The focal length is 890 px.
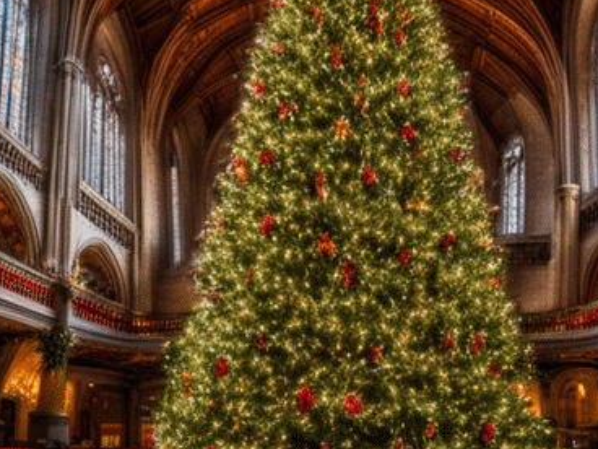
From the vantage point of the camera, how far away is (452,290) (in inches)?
261

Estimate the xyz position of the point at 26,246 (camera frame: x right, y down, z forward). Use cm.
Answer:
(-734, 53, 2515)

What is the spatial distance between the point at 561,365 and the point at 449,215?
80.0 feet

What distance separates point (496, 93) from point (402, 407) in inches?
1307

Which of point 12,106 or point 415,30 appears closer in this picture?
point 415,30

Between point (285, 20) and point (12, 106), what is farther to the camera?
point (12, 106)

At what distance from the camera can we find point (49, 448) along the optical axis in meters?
23.8

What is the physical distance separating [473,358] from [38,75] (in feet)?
72.4

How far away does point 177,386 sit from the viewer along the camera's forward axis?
7.40 meters

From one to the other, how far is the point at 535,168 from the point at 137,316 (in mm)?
16358

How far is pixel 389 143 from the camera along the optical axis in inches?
267

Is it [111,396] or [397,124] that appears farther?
[111,396]

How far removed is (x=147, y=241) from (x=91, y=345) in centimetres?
819

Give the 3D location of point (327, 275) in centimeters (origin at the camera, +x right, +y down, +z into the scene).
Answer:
(22, 36, 647)

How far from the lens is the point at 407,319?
6.38 meters

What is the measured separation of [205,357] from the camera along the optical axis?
693 centimetres

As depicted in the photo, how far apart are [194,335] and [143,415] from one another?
26.8 meters

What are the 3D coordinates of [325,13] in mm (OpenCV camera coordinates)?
(227, -1720, 7156)

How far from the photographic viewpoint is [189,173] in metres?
39.6

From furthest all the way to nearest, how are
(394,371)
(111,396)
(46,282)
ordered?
(111,396) > (46,282) > (394,371)

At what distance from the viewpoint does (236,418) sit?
21.6 feet

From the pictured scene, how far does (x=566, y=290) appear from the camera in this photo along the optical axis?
28.7m

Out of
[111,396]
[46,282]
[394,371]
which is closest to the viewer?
[394,371]
